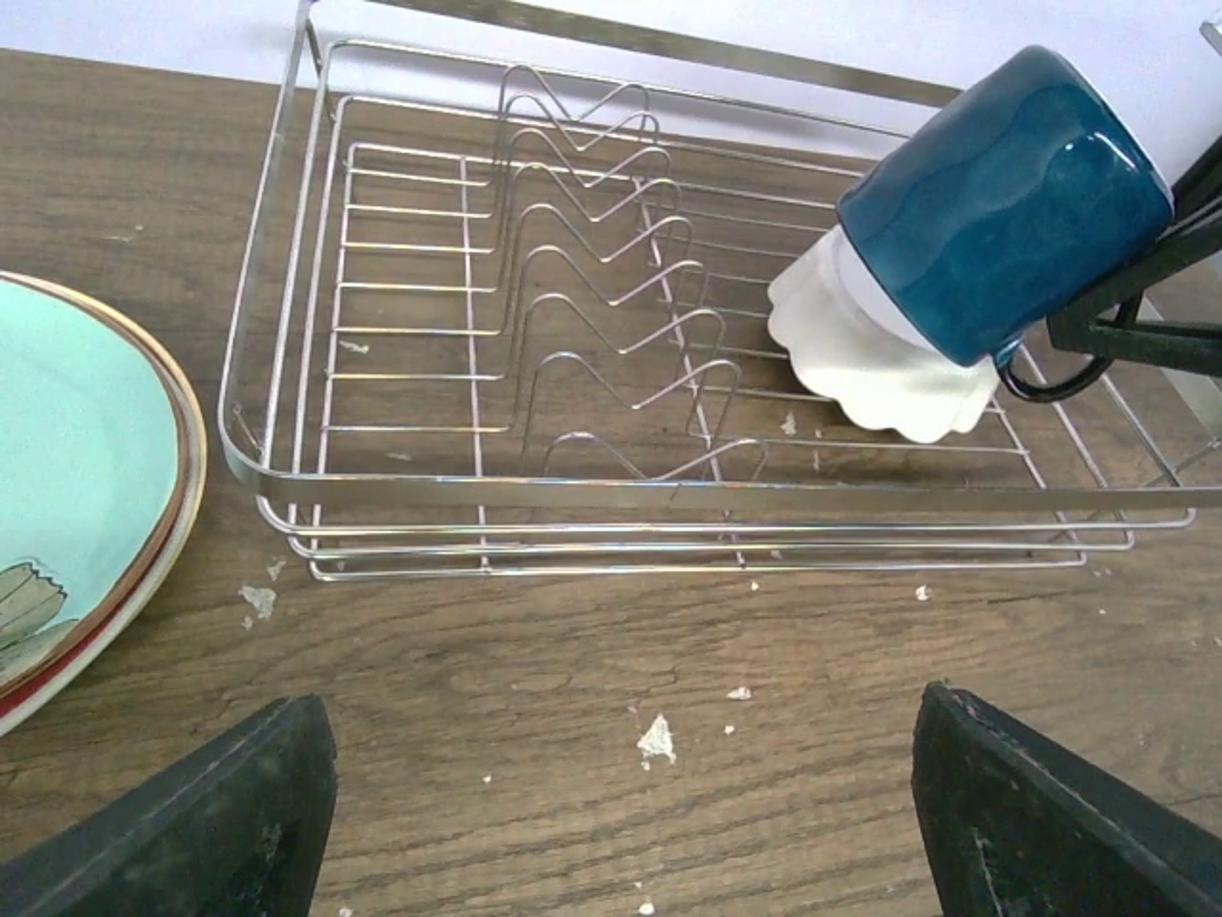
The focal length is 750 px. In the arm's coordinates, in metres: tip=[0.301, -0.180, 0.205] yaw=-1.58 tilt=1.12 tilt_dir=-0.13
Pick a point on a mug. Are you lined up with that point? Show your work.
Mug: at (1024, 191)
Going straight down, the gripper lands: below the image
Error right in the image ≈ 0.141 m
Error up in the image ≈ 0.193 m
Image right, in the arm's axes = (cos(yaw), sin(yaw)) = (cos(-1.58), sin(-1.58)) = (-0.009, -1.000)
Image up, in the arm's axes = (-sin(yaw), cos(yaw)) = (1.000, -0.009)
Move = error right × image right + error up × image up = 0.141 × (-0.009, -1.000) + 0.193 × (1.000, -0.009) = (0.192, -0.143) m
New position = tip + move = (0.301, -0.180) + (0.192, -0.143) = (0.493, -0.323) m
Distance to move = √(0.192² + (-0.143)²) = 0.239 m
Lined up (within 0.02 m)? 0.239 ≥ 0.02, so no
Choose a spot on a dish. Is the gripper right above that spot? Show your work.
Dish: at (83, 597)
Going straight down, the gripper lands: below the image
Error right in the image ≈ -0.128 m
Error up in the image ≈ 0.072 m
Image right, in the arm's axes = (cos(yaw), sin(yaw)) = (cos(-1.58), sin(-1.58)) = (-0.009, -1.000)
Image up, in the arm's axes = (-sin(yaw), cos(yaw)) = (1.000, -0.009)
Move = error right × image right + error up × image up = -0.128 × (-0.009, -1.000) + 0.072 × (1.000, -0.009) = (0.073, 0.127) m
New position = tip + move = (0.301, -0.180) + (0.073, 0.127) = (0.374, -0.053) m
Distance to move = √(0.073² + 0.127²) = 0.146 m
Lined up (within 0.02 m)? 0.146 ≥ 0.02, so no
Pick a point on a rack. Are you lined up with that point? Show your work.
Rack: at (503, 362)
Going straight down, the gripper lands: below the image
Error right in the image ≈ -0.016 m
Error up in the image ≈ 0.254 m
Image right, in the arm's axes = (cos(yaw), sin(yaw)) = (cos(-1.58), sin(-1.58)) = (-0.009, -1.000)
Image up, in the arm's axes = (-sin(yaw), cos(yaw)) = (1.000, -0.009)
Move = error right × image right + error up × image up = -0.016 × (-0.009, -1.000) + 0.254 × (1.000, -0.009) = (0.254, 0.014) m
New position = tip + move = (0.301, -0.180) + (0.254, 0.014) = (0.555, -0.166) m
Distance to move = √(0.254² + 0.014²) = 0.254 m
Lined up (within 0.02 m)? 0.254 ≥ 0.02, so no
